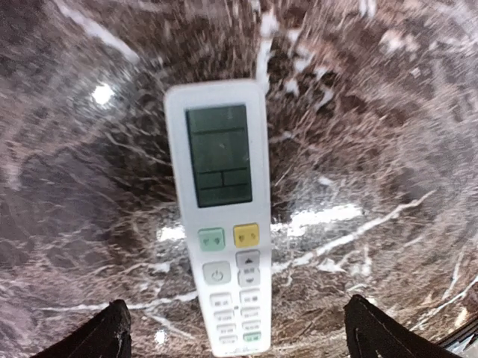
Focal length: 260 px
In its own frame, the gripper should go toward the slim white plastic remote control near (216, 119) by 1cm to the left and 7cm up.
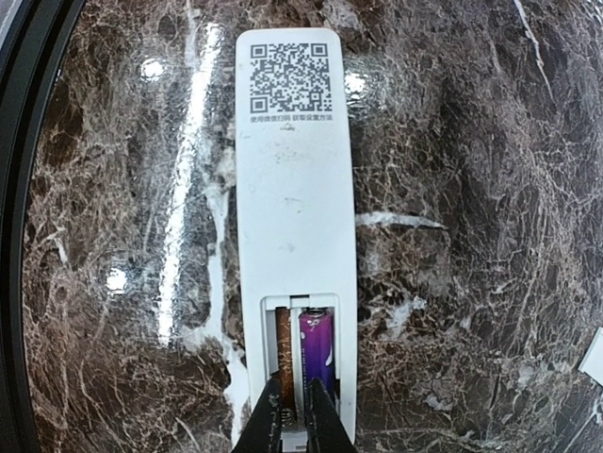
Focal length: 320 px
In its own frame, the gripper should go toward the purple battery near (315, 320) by 1cm to the right and 2cm up.
